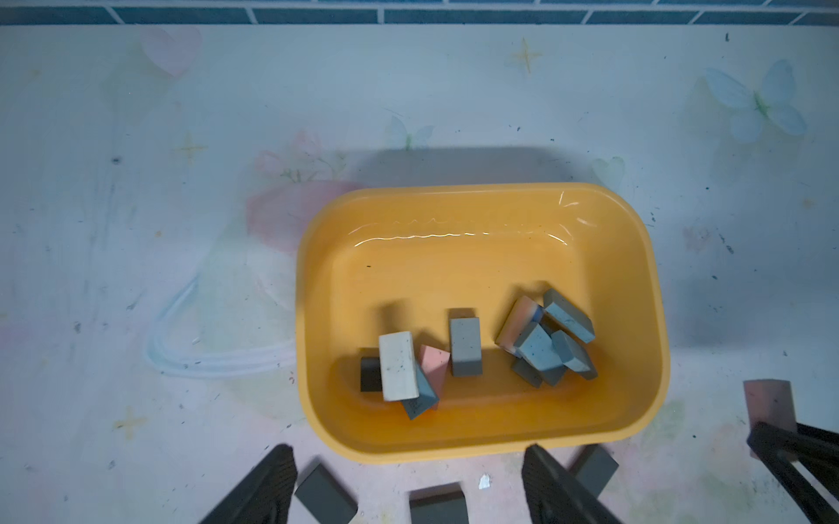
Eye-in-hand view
Within 30 millimetres, is the end effector aimed at the grey eraser at (464,328)? Return a boolean.
false

fingertips to the dark eraser at (371,372) under 300 millimetres? Return a boolean.
true

The grey eraser at (464,328) is how far from the camera? Give it in millimetres. Leave out the unit.
239

